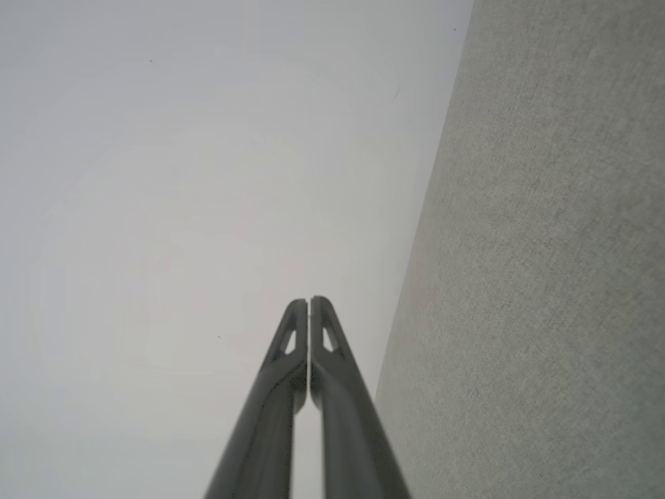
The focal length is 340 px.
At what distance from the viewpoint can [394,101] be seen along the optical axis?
53.3 centimetres

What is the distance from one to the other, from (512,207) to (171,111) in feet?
1.597

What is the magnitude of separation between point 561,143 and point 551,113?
2.1cm

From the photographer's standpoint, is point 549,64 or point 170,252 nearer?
point 549,64

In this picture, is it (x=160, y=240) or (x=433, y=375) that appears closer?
(x=433, y=375)

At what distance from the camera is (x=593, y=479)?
159mm

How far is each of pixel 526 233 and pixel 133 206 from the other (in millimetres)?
575

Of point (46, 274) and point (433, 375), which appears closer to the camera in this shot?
point (433, 375)

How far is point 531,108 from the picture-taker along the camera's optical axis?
21.1 centimetres

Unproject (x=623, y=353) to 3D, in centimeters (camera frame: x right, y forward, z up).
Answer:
(12.0, 14.7, -4.3)

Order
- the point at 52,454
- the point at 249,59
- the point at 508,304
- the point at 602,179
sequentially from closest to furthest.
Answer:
the point at 602,179
the point at 508,304
the point at 249,59
the point at 52,454

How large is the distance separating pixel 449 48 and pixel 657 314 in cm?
48.2

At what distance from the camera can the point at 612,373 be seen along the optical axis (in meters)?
0.152

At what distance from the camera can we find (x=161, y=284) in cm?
62.9

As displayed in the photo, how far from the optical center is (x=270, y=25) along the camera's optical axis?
1.519 ft

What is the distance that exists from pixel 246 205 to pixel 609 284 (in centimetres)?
51.3

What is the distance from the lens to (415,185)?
0.605 meters

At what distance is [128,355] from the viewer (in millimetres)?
691

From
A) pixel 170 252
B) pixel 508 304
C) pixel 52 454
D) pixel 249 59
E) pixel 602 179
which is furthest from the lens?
pixel 52 454

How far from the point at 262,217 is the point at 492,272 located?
429 millimetres

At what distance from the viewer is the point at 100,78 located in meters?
0.459

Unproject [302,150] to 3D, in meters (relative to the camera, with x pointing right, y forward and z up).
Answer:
(-0.049, 0.555, 0.162)

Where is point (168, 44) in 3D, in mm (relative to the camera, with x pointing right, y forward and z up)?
(-229, 454, 289)
